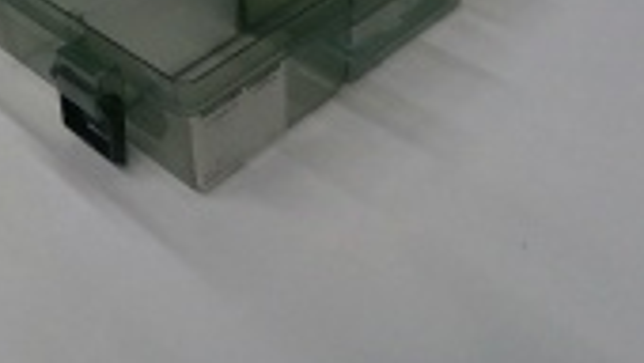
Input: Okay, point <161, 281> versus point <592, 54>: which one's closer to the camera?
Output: Point <161, 281>.
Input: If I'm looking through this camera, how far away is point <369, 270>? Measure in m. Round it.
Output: 0.22 metres.
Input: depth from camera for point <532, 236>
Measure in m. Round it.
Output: 0.22 metres.
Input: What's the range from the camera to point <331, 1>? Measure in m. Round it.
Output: 0.23 metres.
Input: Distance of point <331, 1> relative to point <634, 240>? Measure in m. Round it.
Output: 0.10 metres.
